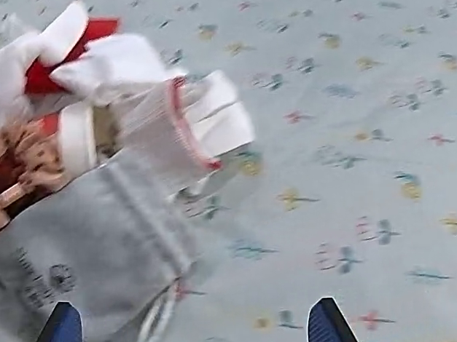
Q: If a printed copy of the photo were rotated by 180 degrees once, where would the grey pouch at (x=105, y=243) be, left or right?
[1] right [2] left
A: [1] right
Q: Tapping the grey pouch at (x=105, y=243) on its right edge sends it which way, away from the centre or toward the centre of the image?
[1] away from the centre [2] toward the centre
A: [1] away from the centre
